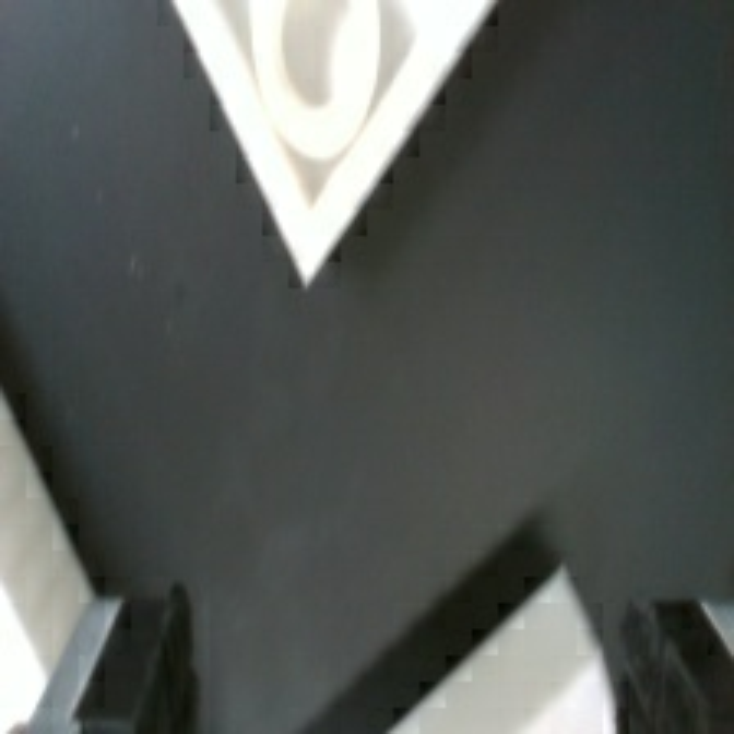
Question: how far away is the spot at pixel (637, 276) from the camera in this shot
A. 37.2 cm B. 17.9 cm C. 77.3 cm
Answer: B

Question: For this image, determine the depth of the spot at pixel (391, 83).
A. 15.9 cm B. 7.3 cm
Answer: A

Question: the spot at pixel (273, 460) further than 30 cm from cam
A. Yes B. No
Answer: B

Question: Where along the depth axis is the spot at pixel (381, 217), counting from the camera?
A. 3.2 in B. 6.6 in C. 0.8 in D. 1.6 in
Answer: B

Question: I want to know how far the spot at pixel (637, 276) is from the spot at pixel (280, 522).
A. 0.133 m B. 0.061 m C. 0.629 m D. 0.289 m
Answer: A

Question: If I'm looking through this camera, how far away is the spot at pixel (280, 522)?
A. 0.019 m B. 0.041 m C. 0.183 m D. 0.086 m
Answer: C

